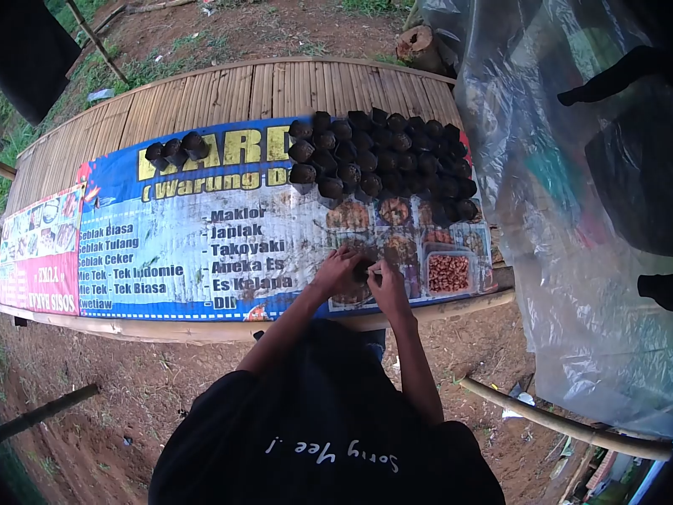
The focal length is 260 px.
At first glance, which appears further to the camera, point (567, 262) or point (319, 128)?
point (567, 262)

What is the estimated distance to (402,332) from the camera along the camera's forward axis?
47.2cm

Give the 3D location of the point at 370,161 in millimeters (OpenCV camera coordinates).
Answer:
(87, -232, 627)

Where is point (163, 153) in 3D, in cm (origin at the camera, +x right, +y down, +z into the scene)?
(-47.0, -27.3, 55.0)

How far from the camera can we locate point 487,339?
1.541 meters

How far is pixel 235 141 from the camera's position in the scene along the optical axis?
25.54 inches

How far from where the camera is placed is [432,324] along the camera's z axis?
4.915ft

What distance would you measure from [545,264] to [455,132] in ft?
2.204

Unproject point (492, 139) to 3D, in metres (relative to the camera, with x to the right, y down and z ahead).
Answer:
(0.627, -0.451, 0.823)

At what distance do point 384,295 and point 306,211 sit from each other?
0.299 m

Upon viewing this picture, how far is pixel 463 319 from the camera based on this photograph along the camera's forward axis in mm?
1534

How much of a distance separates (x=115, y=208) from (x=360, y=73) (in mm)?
928

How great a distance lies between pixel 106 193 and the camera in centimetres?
57.1

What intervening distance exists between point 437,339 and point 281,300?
4.077 feet

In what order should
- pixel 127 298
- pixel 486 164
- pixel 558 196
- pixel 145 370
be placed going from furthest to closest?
pixel 145 370
pixel 486 164
pixel 558 196
pixel 127 298

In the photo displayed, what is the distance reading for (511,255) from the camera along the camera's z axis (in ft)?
3.203

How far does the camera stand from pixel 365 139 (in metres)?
0.634

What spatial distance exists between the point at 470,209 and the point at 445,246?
134 millimetres

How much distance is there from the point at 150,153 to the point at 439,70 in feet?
4.040

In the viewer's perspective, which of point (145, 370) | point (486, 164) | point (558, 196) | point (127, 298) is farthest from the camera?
point (145, 370)

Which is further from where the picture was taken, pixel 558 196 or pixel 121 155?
pixel 558 196

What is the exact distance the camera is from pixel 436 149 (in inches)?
26.55

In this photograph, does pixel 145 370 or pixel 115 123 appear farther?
pixel 145 370
